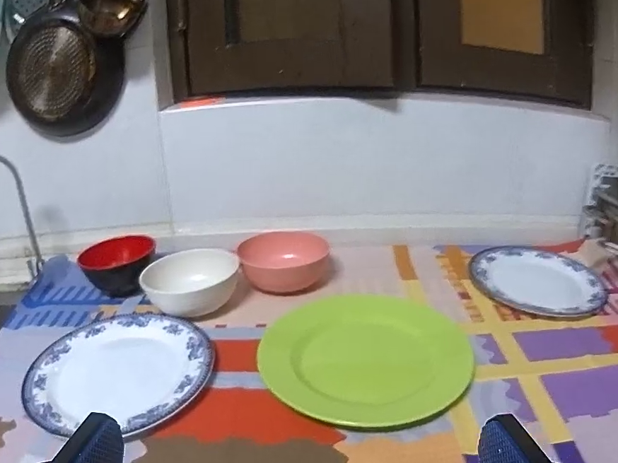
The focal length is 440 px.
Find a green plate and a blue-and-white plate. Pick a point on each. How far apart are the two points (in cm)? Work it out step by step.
Green plate: at (347, 360), depth: about 44.7 cm
Blue-and-white plate: at (135, 369), depth: about 44.7 cm
Difference across the image: about 23.0 cm
Depth difference = 44.7 - 44.7 = 0.0 cm
Straight-line distance = sqrt(difference across the image^2 + depth difference^2) = sqrt(23.0^2 + 0.0^2) = 23.0 cm
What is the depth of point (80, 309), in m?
0.572
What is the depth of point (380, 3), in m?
0.499
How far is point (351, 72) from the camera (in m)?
0.563
